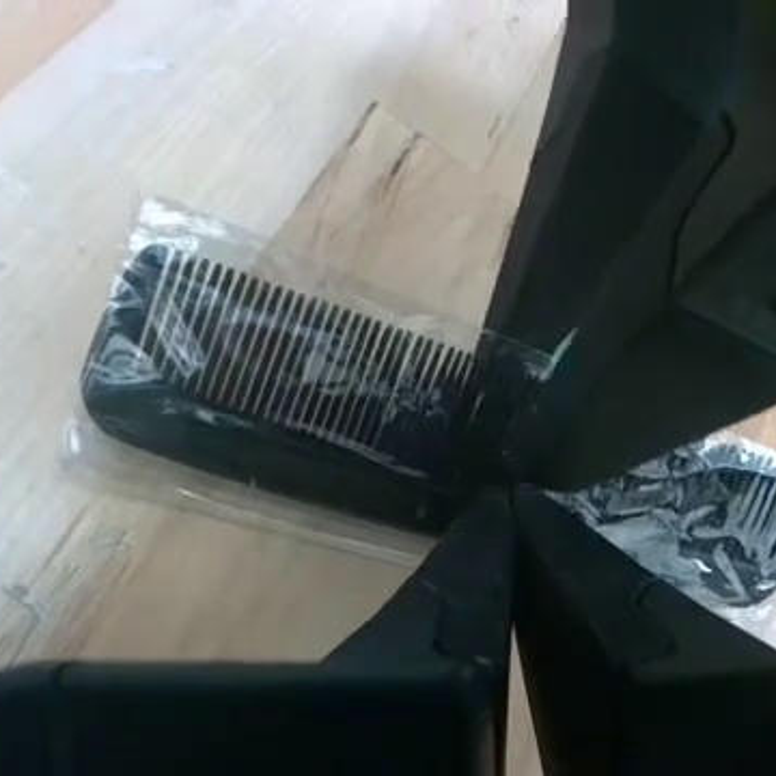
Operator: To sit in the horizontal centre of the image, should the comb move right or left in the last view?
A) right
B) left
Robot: A
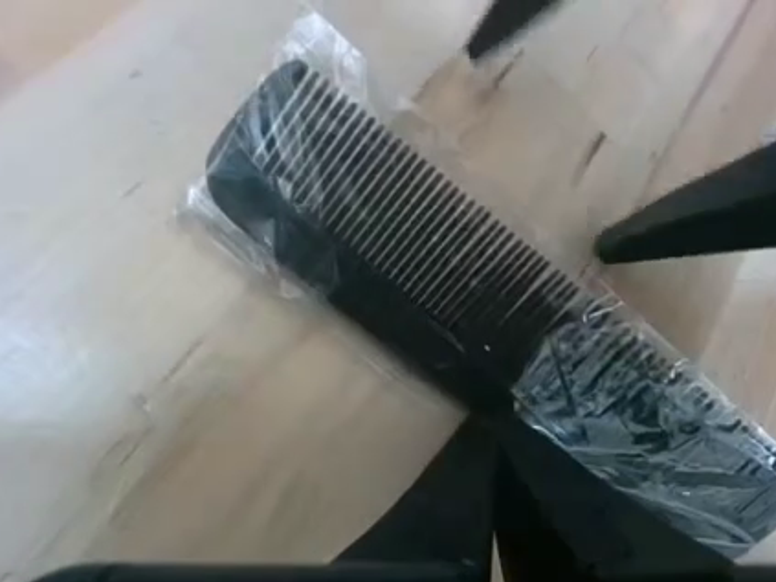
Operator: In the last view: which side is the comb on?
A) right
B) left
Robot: A
